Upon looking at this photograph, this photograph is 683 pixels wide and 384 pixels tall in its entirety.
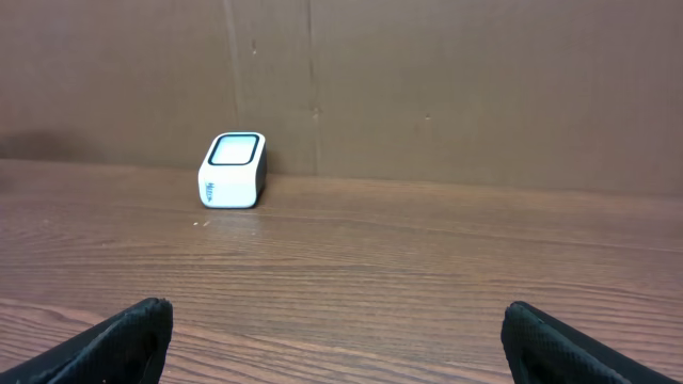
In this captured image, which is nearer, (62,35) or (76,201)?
(76,201)

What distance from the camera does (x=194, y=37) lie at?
592 mm

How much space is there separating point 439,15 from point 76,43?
0.658 m

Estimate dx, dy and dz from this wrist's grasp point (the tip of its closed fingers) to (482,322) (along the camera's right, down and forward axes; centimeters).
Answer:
(13.6, 8.9, 22.8)

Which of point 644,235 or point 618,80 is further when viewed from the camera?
point 618,80

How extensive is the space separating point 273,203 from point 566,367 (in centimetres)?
50.6

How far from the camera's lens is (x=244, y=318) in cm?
33.5

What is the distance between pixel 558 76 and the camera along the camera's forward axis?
1.641ft

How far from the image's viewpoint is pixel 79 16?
62.2cm

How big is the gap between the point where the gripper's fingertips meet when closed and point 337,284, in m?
0.290

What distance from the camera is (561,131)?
530 millimetres

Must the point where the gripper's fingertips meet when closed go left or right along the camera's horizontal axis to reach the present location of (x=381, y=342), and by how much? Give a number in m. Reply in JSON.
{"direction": "right", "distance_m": 0.038}

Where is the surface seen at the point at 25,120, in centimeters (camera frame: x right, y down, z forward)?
(-68.7, -15.5, 75.2)

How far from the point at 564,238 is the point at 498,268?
124 millimetres

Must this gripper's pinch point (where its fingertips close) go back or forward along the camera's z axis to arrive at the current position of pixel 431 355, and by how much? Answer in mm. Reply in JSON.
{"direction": "forward", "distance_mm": 197}

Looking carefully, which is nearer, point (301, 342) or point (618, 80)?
point (301, 342)

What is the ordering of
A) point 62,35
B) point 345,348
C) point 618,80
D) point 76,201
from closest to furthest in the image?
point 345,348, point 618,80, point 76,201, point 62,35

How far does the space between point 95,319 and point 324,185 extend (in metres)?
0.376

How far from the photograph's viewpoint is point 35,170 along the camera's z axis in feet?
2.332

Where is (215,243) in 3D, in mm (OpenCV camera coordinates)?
(-161, 69, 451)

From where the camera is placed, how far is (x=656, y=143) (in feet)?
1.667

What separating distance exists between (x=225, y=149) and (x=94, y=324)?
30.3 centimetres

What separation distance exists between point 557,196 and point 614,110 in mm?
146

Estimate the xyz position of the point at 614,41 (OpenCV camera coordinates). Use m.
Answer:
(0.377, -0.205, 0.469)

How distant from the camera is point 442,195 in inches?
22.15

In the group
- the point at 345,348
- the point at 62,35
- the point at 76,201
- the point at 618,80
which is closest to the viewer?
the point at 345,348

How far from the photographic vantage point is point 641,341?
0.982 feet
